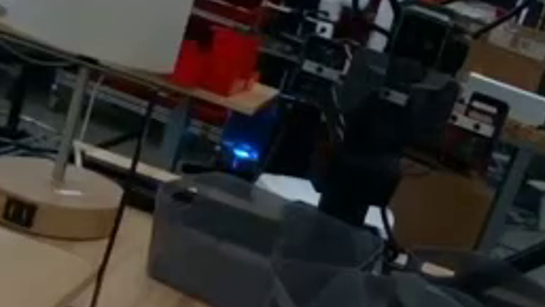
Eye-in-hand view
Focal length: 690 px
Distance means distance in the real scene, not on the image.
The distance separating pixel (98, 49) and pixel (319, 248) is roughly 10.3 in.
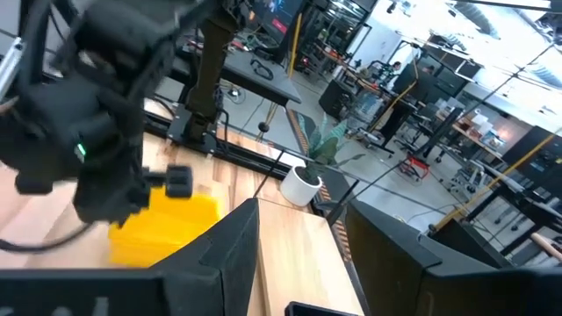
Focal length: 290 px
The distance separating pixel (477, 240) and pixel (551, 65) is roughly 158.5 in.
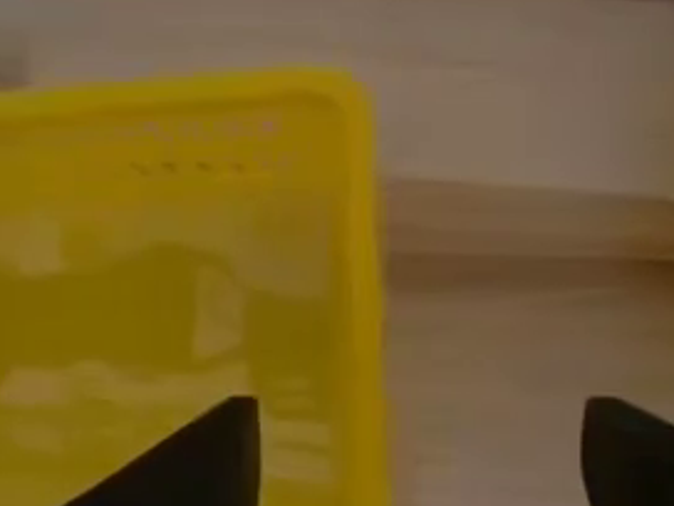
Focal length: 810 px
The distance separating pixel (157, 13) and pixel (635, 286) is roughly 5.0 in.
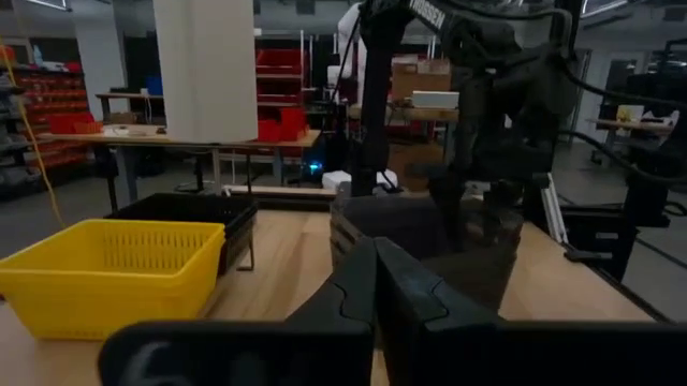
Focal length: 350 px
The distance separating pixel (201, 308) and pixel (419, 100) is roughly 89.0 in.
